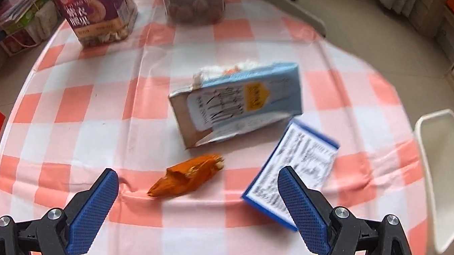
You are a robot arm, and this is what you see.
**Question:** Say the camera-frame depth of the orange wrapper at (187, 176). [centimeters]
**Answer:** Its depth is about 16.7cm.

